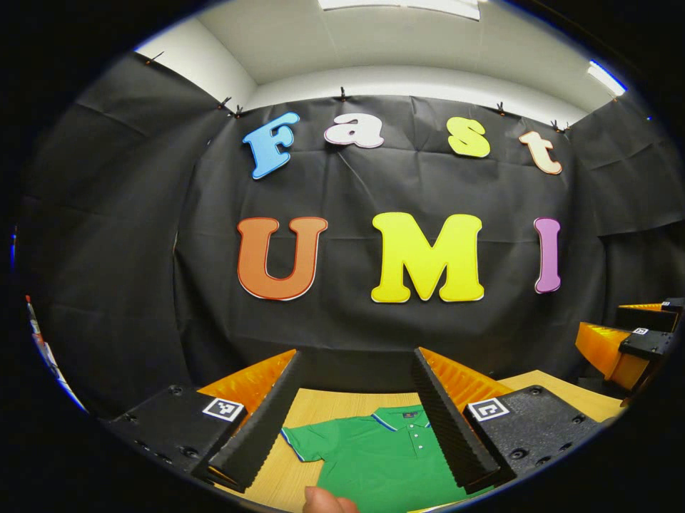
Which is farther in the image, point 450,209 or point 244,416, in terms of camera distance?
point 450,209

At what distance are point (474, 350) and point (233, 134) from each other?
142.3 cm

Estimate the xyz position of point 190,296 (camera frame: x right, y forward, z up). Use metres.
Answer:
(-0.535, 0.661, -0.153)

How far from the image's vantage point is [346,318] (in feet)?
2.03

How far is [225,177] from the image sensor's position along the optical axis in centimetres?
80.1

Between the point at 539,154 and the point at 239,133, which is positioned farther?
the point at 239,133

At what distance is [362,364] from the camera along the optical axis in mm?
585

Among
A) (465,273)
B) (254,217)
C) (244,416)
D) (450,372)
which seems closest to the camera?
(244,416)

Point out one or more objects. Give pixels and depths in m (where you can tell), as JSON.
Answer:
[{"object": "light wooden table", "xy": [327, 410], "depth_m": 0.463}, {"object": "green polo shirt", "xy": [379, 456]}]

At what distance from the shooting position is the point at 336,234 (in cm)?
70.3

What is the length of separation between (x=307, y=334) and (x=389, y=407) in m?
0.33

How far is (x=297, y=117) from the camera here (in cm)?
86.9

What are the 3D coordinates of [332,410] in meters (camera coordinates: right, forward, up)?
(-0.036, 0.465, -0.451)

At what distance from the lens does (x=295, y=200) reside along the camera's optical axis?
0.76 m

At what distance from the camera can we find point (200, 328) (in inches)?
25.84

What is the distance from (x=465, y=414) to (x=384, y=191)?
730 millimetres

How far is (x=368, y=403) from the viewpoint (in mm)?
499

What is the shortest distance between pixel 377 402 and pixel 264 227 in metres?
0.71
